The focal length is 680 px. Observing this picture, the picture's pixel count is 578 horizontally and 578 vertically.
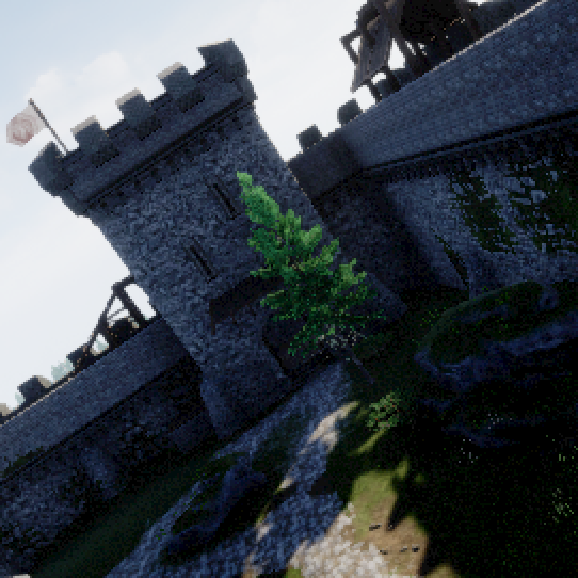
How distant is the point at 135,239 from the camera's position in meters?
35.8

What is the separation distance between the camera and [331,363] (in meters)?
37.5

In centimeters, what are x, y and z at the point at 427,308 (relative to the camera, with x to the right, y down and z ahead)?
(739, 106, 3559)

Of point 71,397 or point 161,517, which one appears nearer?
point 161,517

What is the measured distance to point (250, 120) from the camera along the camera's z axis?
3592 centimetres

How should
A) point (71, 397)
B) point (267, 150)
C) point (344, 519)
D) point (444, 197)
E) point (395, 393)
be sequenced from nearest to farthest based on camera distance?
1. point (344, 519)
2. point (395, 393)
3. point (444, 197)
4. point (267, 150)
5. point (71, 397)

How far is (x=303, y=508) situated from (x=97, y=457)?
777 inches

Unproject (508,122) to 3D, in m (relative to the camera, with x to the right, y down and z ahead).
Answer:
(6.49, -4.85, 19.82)

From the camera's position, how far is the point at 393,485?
21776 millimetres

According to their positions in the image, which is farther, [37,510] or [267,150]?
[37,510]

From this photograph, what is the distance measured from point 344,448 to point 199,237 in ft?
49.9

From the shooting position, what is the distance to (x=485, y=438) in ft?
65.0

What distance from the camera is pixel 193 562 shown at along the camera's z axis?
80.7ft

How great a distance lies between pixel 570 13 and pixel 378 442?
15.6 metres

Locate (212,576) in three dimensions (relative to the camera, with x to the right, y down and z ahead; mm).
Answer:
(-2559, 9829, 23104)

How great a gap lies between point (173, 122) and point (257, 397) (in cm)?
1496

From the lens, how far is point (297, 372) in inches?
1500

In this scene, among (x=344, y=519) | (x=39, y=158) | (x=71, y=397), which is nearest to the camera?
(x=344, y=519)

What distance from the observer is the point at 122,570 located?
27836 mm

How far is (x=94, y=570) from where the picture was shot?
30140 mm

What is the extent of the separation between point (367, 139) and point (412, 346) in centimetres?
1052

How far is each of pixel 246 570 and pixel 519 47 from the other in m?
17.7

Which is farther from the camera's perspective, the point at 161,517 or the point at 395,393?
the point at 161,517
